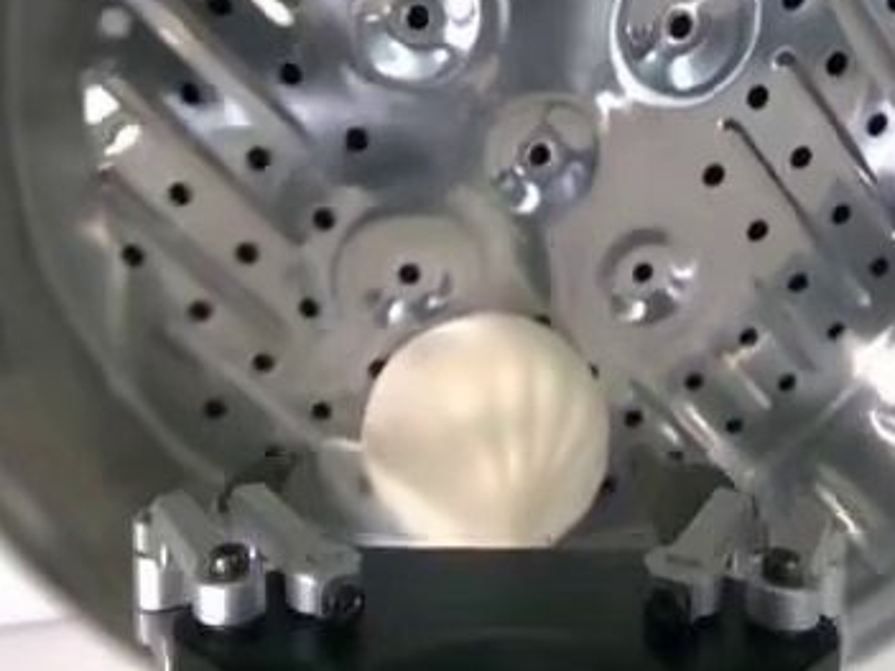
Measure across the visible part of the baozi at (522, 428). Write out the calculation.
Physical size ≈ 7.8 cm
Edges: (363, 428), (608, 428)
Size in pixels = 608 − 363 = 245 px
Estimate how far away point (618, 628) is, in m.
0.140
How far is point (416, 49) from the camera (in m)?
0.226
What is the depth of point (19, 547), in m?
0.190
